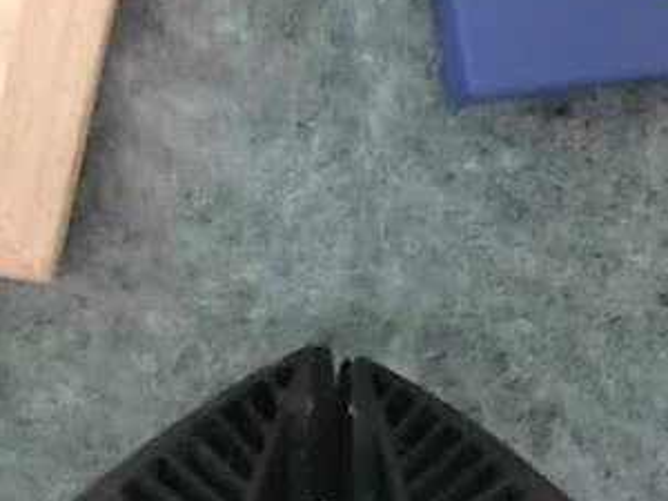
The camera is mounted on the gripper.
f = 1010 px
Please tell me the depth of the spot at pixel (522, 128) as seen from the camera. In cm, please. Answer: 14.8 centimetres.
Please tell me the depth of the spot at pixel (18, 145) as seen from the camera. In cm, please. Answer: 13.0 centimetres.
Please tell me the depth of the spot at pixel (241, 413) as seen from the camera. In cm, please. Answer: 11.7 centimetres.
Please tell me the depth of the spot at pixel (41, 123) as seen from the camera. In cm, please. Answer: 13.1 centimetres.
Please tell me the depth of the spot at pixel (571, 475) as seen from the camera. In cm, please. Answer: 14.8 centimetres.
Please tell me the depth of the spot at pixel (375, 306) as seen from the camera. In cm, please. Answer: 14.2 centimetres.
